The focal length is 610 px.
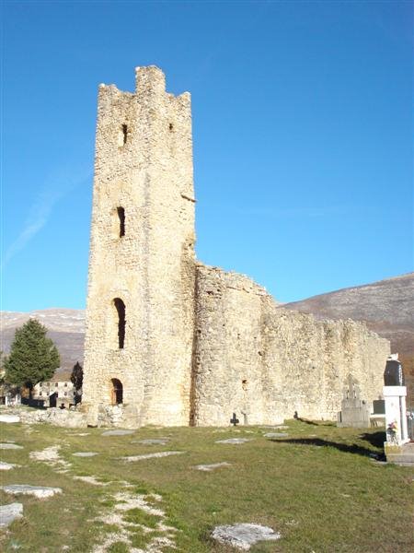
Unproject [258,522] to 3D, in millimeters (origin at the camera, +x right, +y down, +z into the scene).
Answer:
(755, 3628, 8961)

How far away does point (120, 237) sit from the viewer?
27.5 m

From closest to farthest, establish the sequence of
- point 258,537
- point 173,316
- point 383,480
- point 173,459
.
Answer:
point 258,537
point 383,480
point 173,459
point 173,316

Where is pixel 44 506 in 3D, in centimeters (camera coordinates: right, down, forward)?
(-243, 343, 906)

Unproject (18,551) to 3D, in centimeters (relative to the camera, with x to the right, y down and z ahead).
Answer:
(-218, 318, 701)

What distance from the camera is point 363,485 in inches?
461

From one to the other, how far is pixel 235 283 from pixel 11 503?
19895mm

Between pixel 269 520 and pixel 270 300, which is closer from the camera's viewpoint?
pixel 269 520

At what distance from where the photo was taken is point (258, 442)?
18.1 m

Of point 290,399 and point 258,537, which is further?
point 290,399

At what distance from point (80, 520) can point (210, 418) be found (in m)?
17.4

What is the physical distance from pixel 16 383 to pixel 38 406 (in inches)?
286

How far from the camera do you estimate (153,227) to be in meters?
26.6

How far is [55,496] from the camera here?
387 inches

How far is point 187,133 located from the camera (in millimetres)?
29500

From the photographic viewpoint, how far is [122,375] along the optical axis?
1019 inches

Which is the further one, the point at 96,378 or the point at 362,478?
the point at 96,378

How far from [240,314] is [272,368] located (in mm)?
3756

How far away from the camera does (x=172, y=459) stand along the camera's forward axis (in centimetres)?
1489

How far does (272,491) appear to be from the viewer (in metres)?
11.1

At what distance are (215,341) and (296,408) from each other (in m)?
8.20

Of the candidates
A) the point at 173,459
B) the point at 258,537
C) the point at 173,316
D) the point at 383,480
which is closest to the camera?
the point at 258,537

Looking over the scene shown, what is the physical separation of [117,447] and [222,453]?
3407mm
